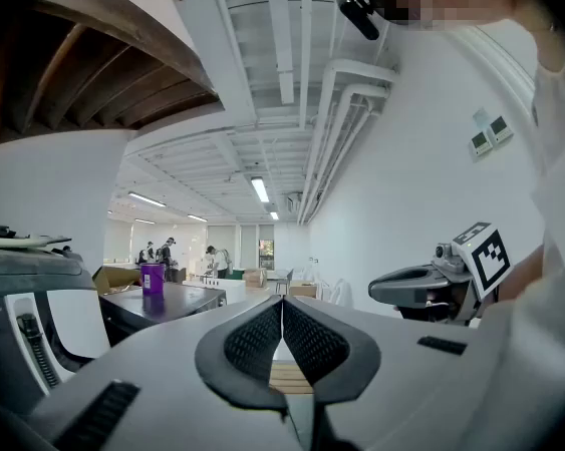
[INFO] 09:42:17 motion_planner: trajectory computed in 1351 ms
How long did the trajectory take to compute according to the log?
The trajectory took 1351 ms to compute.
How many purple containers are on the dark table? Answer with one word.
One
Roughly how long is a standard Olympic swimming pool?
A standard Olympic swimming pool is 50 metres long.
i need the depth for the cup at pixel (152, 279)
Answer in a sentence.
Relative to the camera, the cup at pixel (152, 279) sits at a depth of 0.7 m.
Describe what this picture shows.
A wide-angle view past dark gripper fingers shows a bright white room with tables, a purple container, a device with a black-and-white marker, and a few people in the background.
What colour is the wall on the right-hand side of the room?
The wall on the right is white.
